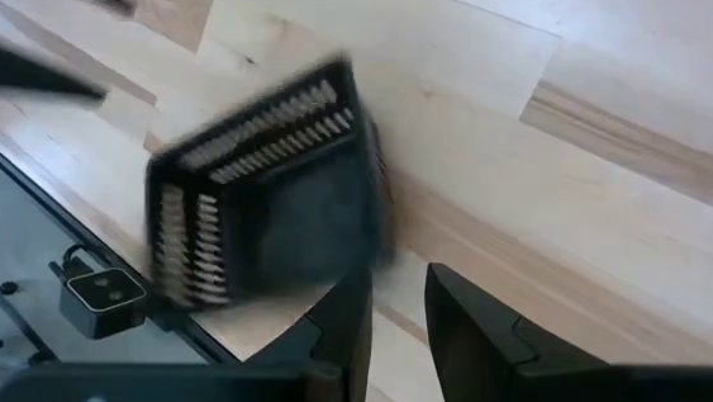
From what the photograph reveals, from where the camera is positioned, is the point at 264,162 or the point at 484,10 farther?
the point at 264,162

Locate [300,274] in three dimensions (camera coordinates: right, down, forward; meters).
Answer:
(-0.037, 0.049, 0.277)

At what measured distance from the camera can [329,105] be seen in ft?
0.73

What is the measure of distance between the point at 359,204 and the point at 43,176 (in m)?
0.35

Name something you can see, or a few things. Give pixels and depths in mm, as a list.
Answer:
- black basket (267, 209): 286 mm

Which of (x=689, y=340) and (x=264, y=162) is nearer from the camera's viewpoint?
(x=689, y=340)

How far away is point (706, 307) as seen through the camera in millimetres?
182

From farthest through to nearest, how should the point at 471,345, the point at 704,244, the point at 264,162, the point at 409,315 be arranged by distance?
the point at 264,162 → the point at 409,315 → the point at 704,244 → the point at 471,345

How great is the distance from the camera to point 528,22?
208mm

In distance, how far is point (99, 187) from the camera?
0.37 m

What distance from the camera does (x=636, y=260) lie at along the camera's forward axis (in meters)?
0.19

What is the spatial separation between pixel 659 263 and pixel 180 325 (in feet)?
1.08

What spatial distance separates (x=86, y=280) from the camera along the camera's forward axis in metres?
0.33

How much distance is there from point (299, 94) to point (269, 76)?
0.260ft

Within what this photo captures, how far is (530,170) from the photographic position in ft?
0.69

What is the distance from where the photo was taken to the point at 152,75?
0.33 metres

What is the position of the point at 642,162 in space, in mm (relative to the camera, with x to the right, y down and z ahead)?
(133, -18, 189)

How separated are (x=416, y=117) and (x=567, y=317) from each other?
0.439ft
